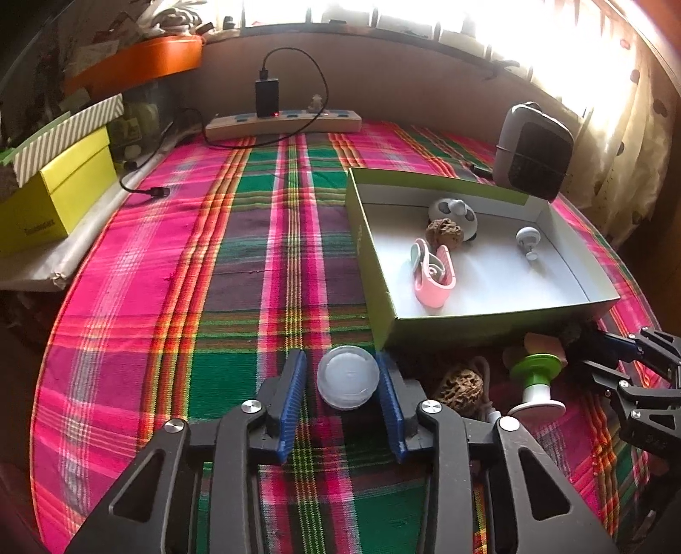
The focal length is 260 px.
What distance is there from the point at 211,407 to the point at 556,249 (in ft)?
1.12

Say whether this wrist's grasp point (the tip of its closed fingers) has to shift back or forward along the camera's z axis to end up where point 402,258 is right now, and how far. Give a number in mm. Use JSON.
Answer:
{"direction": "forward", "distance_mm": 49}

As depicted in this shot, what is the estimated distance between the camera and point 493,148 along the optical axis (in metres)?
0.48

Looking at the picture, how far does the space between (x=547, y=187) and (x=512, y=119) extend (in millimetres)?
107

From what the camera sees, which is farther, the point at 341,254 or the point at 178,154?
the point at 178,154

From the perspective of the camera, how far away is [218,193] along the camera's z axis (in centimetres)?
22.2

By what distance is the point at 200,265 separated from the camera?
0.534 feet

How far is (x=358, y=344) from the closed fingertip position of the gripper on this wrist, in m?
0.01

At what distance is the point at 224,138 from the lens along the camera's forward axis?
33.5 cm

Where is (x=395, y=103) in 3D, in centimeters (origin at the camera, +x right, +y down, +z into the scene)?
(11.8, -40.1, 45.4)

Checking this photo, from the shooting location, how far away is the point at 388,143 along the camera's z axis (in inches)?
13.90

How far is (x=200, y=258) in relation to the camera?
0.549ft

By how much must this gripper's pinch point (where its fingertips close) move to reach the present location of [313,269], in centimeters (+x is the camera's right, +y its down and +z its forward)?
(-1.7, -4.8, 3.8)

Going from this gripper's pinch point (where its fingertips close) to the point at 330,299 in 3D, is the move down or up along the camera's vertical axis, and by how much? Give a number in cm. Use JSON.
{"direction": "up", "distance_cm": 2.9}

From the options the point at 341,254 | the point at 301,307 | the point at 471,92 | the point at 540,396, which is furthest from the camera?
the point at 471,92

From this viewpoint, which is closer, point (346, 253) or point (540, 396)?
point (540, 396)

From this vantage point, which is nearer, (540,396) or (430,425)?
(430,425)

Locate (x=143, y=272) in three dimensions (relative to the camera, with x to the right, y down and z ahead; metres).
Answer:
(-0.146, -0.013, 0.154)

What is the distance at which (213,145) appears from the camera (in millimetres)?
318

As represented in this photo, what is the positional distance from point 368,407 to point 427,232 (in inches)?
5.05

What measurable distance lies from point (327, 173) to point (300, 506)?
0.905ft

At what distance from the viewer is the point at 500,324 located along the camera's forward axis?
0.385 feet

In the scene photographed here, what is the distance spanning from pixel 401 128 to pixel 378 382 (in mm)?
498

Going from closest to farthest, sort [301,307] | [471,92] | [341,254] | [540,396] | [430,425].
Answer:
[430,425], [540,396], [301,307], [341,254], [471,92]

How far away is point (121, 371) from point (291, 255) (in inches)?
5.33

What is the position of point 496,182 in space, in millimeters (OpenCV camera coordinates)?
(215, -149, 294)

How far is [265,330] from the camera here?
0.450ft
